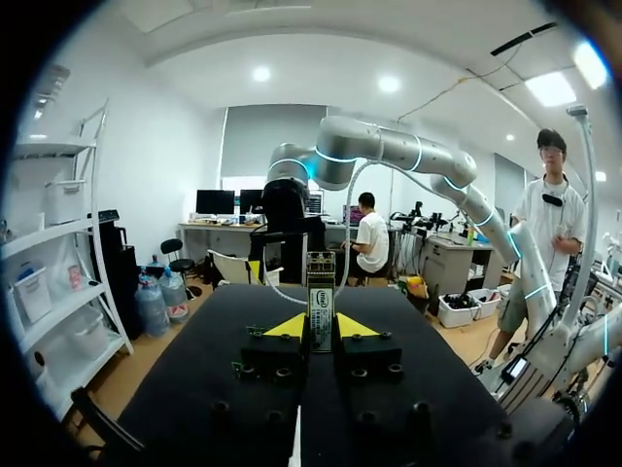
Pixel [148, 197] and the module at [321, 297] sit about 2.53 meters from each other.
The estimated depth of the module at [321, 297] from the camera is 0.10 meters.
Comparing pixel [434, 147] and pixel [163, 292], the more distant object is pixel [163, 292].
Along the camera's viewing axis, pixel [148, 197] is 1.66 meters out.
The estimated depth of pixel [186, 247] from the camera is 2.53 meters.
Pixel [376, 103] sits 2.41 meters from the camera.
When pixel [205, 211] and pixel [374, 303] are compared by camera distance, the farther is pixel [205, 211].
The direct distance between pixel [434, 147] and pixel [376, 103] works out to 2.66 meters.
